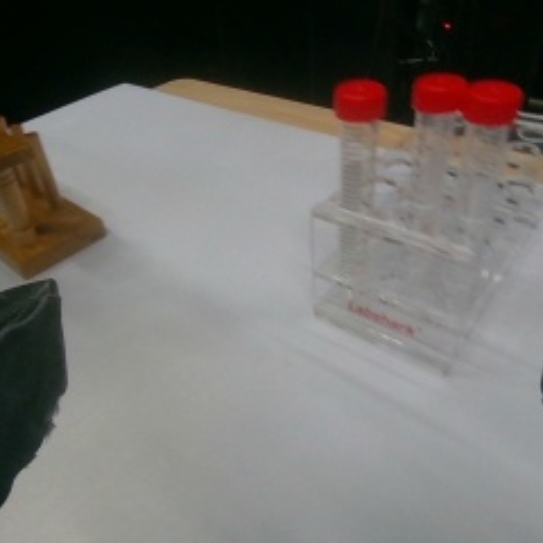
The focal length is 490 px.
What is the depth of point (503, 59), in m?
1.587
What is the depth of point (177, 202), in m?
0.398
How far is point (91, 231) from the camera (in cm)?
35.8
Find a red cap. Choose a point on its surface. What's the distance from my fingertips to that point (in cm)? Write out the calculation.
Where the fingertips would meet: pixel (291, 299), depth ≈ 11.2 cm
Red cap: pixel (358, 93), depth ≈ 20.1 cm
Forward = object depth − fingertip depth = 20.1 − 11.2 = 8.9 cm
Right of the fingertips ≈ 3.5 cm
Down from the fingertips ≈ -7.9 cm
Distance = √(forward² + right² + down²) = √(8.9² + 3.5² + (-7.9)²) = 12.4 cm
